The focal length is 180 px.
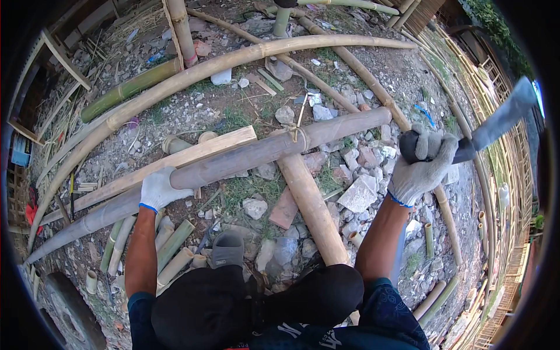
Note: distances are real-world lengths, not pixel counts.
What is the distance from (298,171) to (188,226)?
40.5cm

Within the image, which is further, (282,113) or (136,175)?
(282,113)

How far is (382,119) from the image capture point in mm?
593

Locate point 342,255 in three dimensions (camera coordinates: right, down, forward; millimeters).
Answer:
(216, 278, 526)

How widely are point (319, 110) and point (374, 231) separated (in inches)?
21.58

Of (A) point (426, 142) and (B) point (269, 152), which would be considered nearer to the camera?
(A) point (426, 142)

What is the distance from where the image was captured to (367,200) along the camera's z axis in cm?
64.1

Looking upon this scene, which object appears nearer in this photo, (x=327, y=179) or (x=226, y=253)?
(x=226, y=253)

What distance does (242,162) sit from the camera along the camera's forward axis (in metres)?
0.485

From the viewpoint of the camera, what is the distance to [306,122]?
2.366 feet

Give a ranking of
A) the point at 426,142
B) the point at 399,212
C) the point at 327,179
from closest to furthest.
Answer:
the point at 426,142 < the point at 399,212 < the point at 327,179

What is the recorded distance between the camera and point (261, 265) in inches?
22.38

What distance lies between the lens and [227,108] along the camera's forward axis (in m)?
0.644

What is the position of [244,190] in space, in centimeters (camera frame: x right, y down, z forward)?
(-11.3, 6.2, 61.7)

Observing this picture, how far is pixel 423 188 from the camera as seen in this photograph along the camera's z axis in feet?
0.675

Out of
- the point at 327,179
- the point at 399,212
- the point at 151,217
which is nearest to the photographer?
the point at 399,212

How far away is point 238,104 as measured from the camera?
0.670m

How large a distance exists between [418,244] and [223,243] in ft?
2.933

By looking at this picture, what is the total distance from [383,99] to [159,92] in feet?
3.222

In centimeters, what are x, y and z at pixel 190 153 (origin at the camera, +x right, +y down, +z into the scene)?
(-27.1, -5.9, 51.2)

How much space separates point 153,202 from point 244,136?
0.319 m

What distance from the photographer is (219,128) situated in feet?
2.086

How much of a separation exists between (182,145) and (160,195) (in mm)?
220
